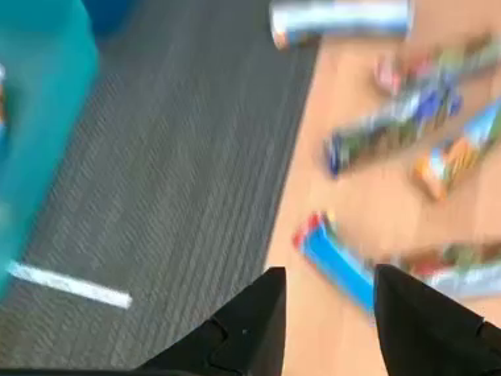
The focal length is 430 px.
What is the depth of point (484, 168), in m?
0.374
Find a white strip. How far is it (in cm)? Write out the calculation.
Pixel: (85, 289)
Opposite edges: (10, 268), (130, 302)
Size in the image = sqrt((130 - 10)**2 + (302 - 268)**2) = 125 px
Real size ~ 9.8 cm
Depth = focal length * real size / size in the image = 430 * 9.8 / 125 = 33.7 cm
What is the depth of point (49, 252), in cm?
33.5
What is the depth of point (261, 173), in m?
0.362
